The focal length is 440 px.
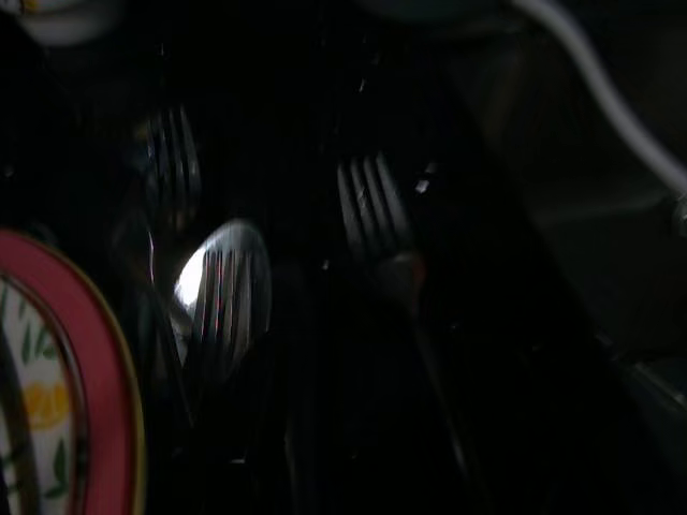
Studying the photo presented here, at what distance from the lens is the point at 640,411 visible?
129 mm

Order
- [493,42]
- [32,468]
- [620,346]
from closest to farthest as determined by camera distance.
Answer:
[32,468] → [493,42] → [620,346]

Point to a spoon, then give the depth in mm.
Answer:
[249, 238], 158 mm

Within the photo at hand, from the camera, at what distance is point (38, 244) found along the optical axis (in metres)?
0.137

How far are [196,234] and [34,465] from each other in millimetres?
84

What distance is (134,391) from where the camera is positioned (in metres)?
0.109

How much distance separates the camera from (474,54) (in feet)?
0.959

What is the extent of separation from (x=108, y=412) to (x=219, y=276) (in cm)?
5.3

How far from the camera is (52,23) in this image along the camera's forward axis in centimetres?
25.5

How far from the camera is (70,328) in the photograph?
118 mm

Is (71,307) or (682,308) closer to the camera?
(71,307)

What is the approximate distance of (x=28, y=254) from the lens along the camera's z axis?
13.3 centimetres

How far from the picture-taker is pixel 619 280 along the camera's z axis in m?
0.394

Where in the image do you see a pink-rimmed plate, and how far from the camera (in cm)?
(96, 408), 10.7 cm

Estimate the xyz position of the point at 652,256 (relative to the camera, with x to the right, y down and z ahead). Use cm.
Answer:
(28.7, -0.1, 40.1)

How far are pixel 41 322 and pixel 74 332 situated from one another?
0.039 feet

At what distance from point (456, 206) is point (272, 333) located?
0.311 ft

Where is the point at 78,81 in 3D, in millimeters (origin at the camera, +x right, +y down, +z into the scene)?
(-144, -96, 234)

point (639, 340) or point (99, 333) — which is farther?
point (639, 340)
